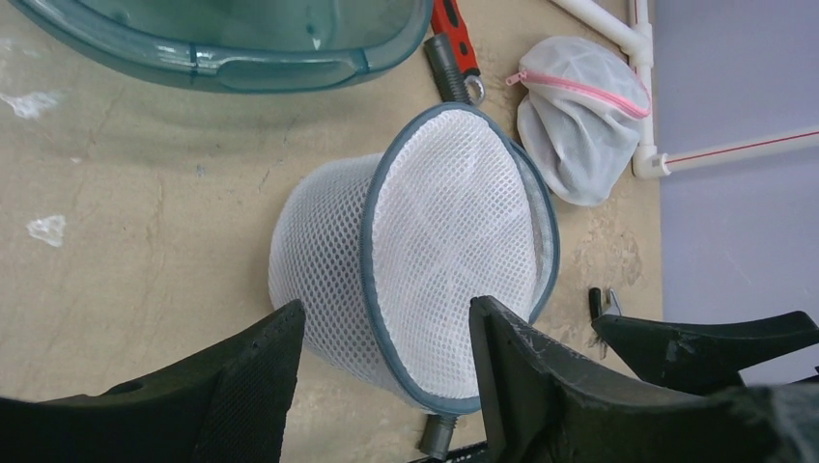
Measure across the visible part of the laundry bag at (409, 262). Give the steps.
Real span ≈ 16.4 cm
Edges: (342, 368), (496, 126)
Span in the image = √((496 − 342)² + (368 − 126)²) = 287 px
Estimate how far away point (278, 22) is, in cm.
31.2
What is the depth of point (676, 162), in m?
0.59
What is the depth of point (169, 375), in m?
0.08
